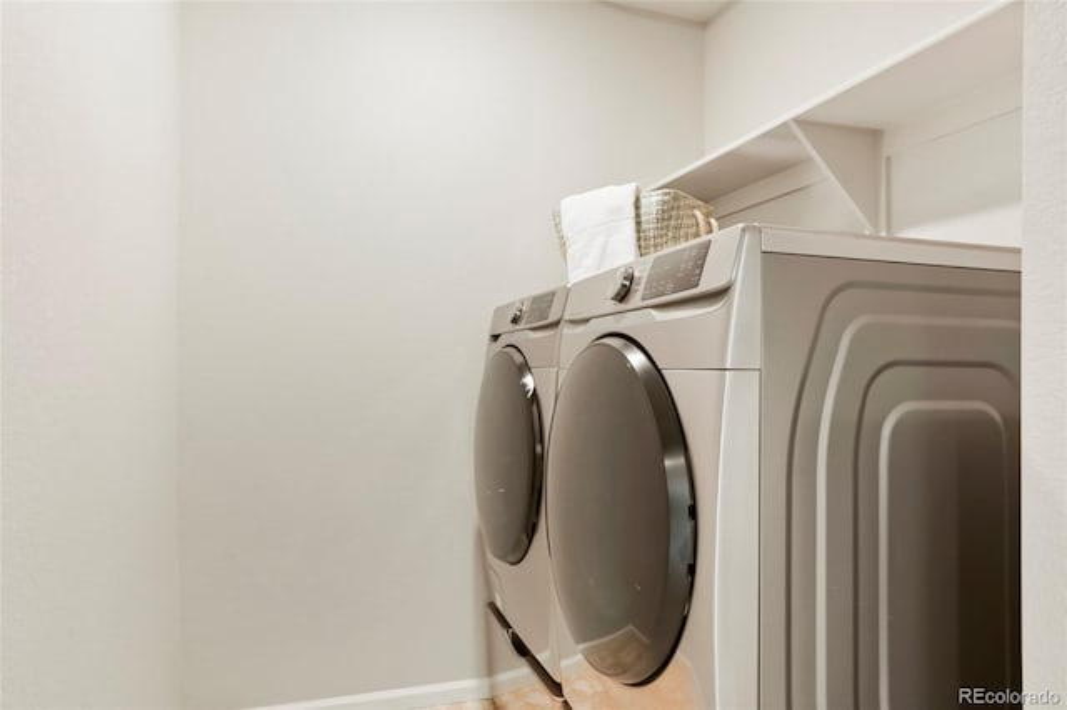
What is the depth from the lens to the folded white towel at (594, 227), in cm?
179.2
